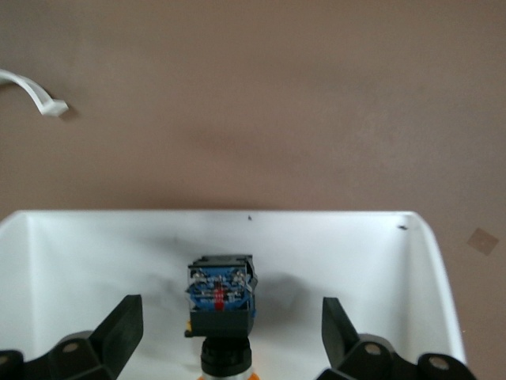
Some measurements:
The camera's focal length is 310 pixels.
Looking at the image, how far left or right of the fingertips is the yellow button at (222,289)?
Left 0.3 in.
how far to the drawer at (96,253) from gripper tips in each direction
Left 4.3 in, up 0.2 in and forward 2.7 in.
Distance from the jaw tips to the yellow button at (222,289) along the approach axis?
About 0.8 in.
